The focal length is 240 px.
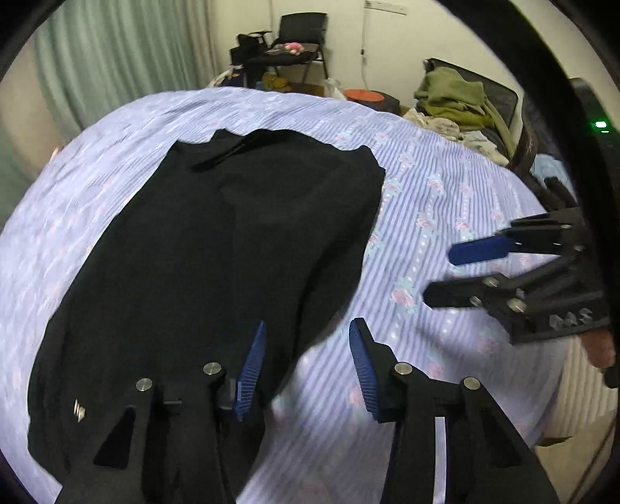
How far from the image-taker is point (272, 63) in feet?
4.316

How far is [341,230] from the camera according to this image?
0.201 metres

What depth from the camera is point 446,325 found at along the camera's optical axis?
0.173 meters

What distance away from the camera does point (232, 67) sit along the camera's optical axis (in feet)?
4.788

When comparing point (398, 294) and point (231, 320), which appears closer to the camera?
point (231, 320)

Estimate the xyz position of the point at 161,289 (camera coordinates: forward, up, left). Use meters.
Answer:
(0.178, -0.023, 0.125)

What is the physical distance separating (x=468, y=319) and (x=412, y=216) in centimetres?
12.2

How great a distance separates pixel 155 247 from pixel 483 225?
370mm

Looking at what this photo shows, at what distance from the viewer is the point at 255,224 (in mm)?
213

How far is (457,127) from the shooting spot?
1.033 metres

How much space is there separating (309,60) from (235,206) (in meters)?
1.864

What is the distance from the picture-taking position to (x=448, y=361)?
6.19 inches

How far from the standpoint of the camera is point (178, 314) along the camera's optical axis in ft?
0.543

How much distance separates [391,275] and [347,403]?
4.41 inches

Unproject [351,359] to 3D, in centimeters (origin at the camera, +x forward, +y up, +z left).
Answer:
(16.1, -7.0, -3.3)

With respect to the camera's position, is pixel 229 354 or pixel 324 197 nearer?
pixel 229 354

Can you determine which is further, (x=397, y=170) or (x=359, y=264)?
(x=397, y=170)

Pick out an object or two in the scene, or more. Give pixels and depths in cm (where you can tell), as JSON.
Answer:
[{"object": "green curtain", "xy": [128, 50]}, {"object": "black chair", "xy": [302, 30]}, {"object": "striped lilac bedsheet", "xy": [445, 202], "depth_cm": 25.2}]
